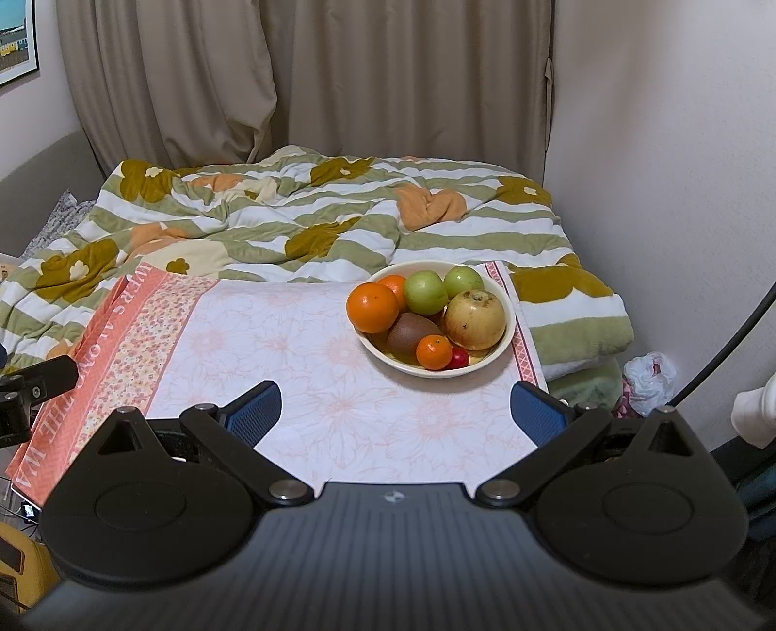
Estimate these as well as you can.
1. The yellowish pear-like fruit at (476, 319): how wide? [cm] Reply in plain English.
The real width of the yellowish pear-like fruit at (476, 319) is roughly 7.2 cm.
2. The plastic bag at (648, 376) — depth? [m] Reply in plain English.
Along the camera's viewing axis, the plastic bag at (648, 376) is 0.679 m out.
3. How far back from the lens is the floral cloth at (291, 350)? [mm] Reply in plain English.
The distance from the camera to the floral cloth at (291, 350) is 436 mm.
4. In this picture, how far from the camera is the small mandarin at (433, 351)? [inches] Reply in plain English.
Relative to the camera, the small mandarin at (433, 351) sits at a depth of 14.3 in.
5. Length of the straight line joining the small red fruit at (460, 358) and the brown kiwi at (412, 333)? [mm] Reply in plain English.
The real-world distance between the small red fruit at (460, 358) and the brown kiwi at (412, 333) is approximately 59 mm.
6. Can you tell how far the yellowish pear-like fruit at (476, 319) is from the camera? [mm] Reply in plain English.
The distance from the camera to the yellowish pear-like fruit at (476, 319) is 389 mm.
